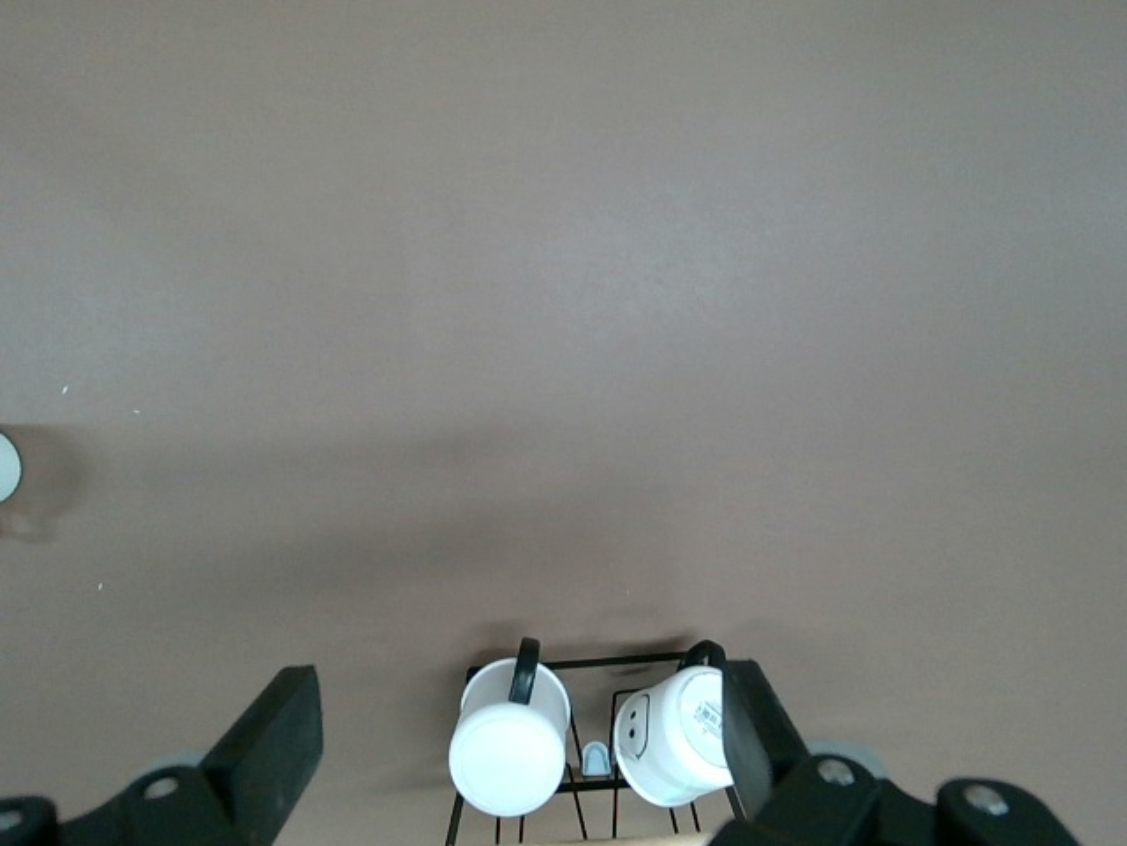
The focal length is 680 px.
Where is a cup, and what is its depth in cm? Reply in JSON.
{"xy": [506, 748], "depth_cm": 50.0}
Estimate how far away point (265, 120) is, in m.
0.577
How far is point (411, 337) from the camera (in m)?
0.604
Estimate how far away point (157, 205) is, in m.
0.586
